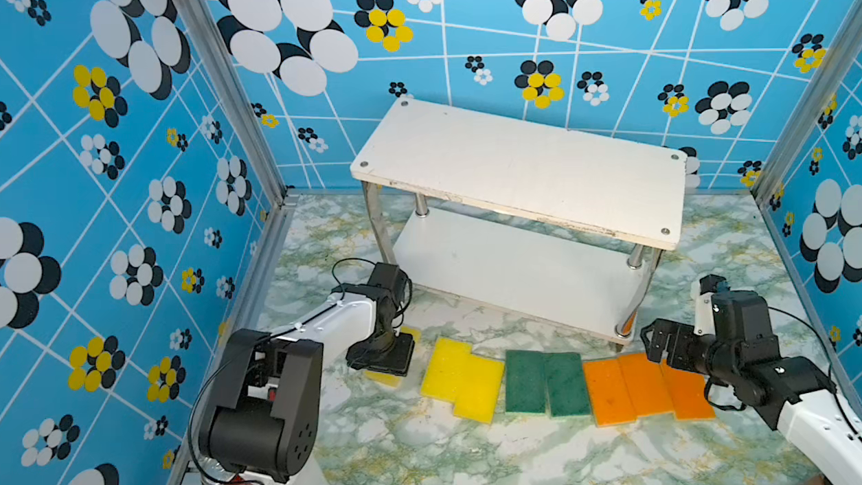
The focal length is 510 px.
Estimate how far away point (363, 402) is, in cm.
90.9
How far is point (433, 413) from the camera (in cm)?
88.9
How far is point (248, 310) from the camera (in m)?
1.05
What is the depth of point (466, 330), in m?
0.99
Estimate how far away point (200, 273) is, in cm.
96.2
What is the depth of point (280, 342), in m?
0.52
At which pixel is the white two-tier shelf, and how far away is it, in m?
(568, 242), 1.059 m
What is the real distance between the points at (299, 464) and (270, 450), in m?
0.04
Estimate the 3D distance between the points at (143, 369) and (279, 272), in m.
0.34
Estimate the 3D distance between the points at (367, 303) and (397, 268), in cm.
14.8
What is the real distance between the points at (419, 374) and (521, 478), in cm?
25.6
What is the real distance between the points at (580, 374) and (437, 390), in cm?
25.8
